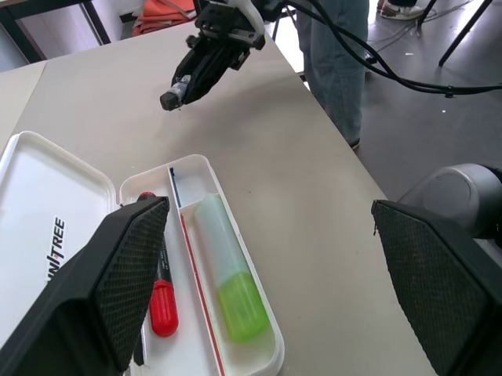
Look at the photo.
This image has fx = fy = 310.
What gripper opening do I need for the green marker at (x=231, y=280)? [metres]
around 0.025 metres
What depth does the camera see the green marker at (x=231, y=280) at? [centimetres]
around 20.4 centimetres
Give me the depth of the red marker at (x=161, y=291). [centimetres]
around 20.8 centimetres
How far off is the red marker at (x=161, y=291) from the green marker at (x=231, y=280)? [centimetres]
around 4.9 centimetres
